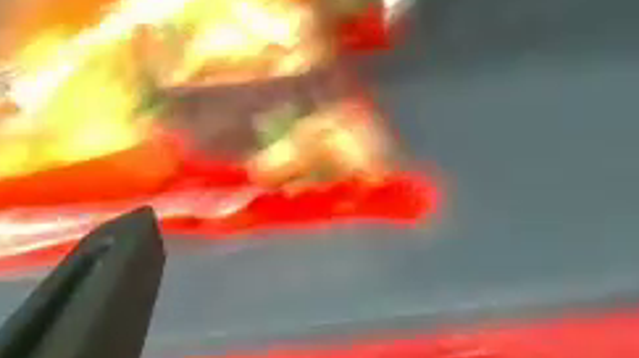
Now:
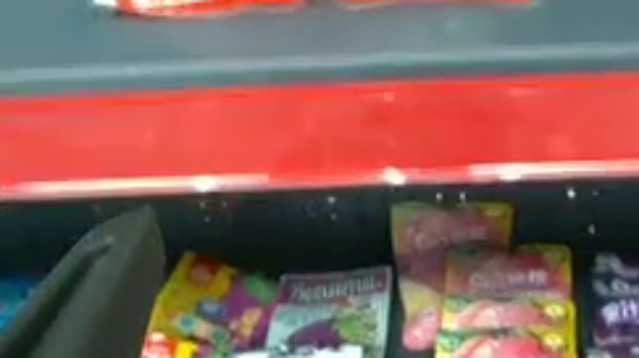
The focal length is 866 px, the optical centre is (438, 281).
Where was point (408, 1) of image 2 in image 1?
[280, 233]
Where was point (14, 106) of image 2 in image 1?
out of view
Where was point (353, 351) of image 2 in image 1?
out of view
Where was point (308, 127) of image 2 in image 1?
out of view
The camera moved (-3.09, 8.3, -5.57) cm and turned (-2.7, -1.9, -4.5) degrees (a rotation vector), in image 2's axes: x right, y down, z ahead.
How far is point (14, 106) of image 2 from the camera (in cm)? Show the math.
Same point in image 1: out of view, so can't triangulate
Depth by eye ≈ 33.0 cm
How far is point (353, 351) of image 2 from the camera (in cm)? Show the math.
Same point in image 1: out of view, so can't triangulate
Depth by eye ≈ 68.3 cm
